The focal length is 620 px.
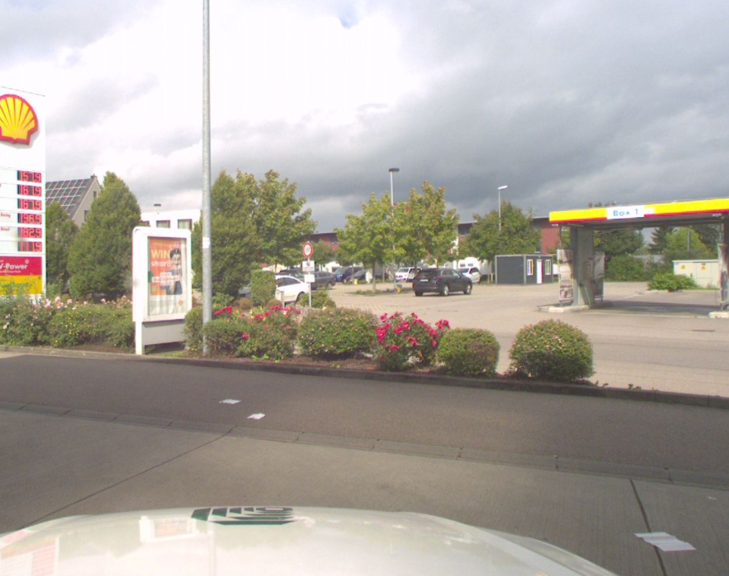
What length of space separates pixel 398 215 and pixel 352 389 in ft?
109

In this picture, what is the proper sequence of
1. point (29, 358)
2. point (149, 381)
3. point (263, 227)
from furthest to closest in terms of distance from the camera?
point (263, 227) > point (29, 358) > point (149, 381)

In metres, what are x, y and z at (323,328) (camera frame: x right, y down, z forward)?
(-0.76, 0.66, 10.51)

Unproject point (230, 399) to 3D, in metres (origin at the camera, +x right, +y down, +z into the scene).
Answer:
(-1.75, 1.41, 7.77)

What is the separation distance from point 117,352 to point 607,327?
13856 millimetres

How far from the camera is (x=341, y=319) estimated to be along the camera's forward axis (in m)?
10.5

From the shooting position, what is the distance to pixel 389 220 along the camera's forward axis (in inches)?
1641

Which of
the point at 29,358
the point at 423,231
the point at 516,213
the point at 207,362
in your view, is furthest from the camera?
the point at 516,213

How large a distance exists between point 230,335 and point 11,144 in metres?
9.88

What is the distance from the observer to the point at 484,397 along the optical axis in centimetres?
821

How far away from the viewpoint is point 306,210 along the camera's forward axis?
3260cm

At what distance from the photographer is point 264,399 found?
25.5 feet

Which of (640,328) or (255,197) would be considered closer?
(640,328)

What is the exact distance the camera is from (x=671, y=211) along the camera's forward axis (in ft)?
74.8

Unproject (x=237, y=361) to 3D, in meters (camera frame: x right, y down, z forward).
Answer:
(-2.22, 1.26, 10.50)

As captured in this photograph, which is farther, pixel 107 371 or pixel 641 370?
pixel 641 370

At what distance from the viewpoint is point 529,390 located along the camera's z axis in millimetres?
8714

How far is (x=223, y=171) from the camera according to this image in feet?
86.8

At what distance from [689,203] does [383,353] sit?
16.5m

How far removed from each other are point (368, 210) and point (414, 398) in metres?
31.8

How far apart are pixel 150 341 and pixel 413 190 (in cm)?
3254

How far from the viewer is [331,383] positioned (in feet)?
29.9

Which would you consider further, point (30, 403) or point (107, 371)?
point (107, 371)
